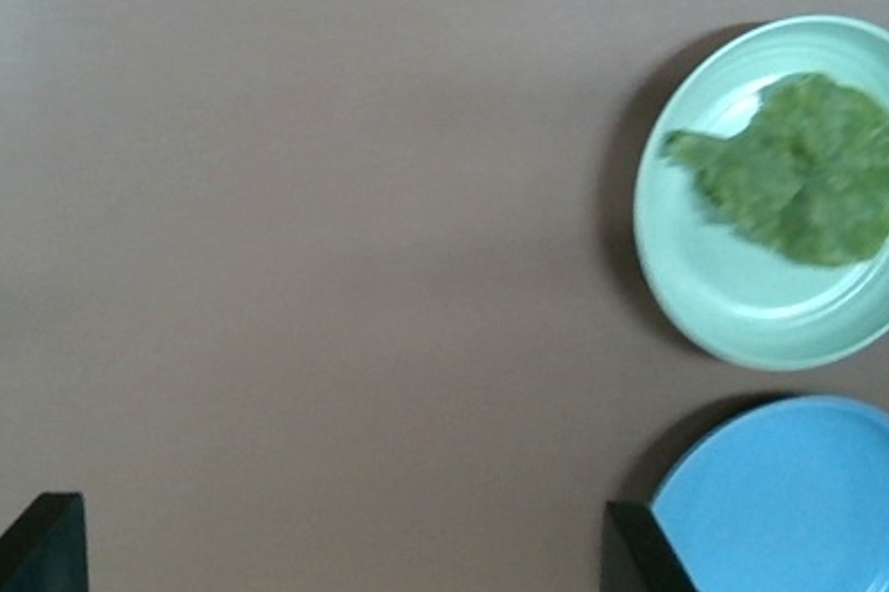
If the crinkled green lettuce at <808, 179> slid a bit leftward in the camera's view, would the room between it and the gripper become larger or smaller?
A) smaller B) larger
Answer: A
To drop the mint green plate at <767, 312> out of the shot soonest, which way should the camera pan, right or left?
A) right B) left
Answer: B
